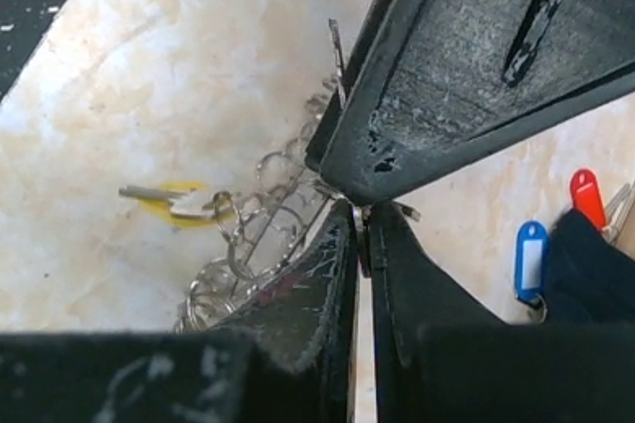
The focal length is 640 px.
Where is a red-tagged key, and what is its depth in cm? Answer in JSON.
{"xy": [585, 187], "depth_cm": 41.2}
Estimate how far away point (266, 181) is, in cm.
30.3
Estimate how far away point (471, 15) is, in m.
0.109
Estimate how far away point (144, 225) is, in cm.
27.6
